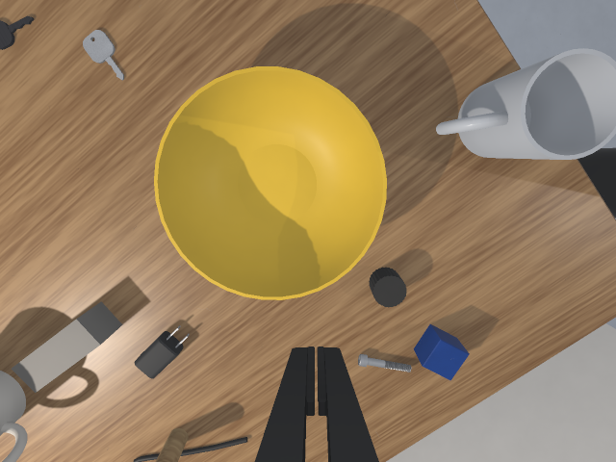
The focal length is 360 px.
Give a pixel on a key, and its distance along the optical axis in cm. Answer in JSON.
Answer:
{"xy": [101, 50], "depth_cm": 32.9}

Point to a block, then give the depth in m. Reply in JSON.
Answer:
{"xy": [67, 346], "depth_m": 0.351}

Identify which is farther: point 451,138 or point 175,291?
point 175,291

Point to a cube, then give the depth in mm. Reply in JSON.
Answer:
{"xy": [441, 352], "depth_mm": 354}

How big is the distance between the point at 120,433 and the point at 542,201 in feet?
1.731

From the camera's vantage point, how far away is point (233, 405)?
41.0 cm

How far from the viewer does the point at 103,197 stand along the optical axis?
0.361 meters

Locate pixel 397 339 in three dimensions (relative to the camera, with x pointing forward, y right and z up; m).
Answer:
(0.389, 0.096, -0.117)

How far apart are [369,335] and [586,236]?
24.2cm

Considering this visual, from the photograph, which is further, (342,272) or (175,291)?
(175,291)

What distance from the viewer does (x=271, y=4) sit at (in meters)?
0.322

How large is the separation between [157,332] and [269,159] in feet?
0.739

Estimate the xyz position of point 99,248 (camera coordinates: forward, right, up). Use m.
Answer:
(0.373, -0.216, -0.018)

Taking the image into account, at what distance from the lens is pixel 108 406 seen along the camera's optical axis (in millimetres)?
412

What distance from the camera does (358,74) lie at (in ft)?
1.093

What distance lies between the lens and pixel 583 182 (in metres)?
0.351

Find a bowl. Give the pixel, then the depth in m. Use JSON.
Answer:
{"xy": [270, 183], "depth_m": 0.352}

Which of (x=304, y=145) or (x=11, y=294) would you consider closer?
(x=304, y=145)

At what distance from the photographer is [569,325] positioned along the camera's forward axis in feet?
1.256

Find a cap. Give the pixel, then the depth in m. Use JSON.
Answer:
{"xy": [387, 287], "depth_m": 0.348}

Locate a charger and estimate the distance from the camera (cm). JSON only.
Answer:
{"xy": [160, 353], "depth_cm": 37.2}

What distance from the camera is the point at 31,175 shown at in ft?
1.173

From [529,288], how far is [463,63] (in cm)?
23.6
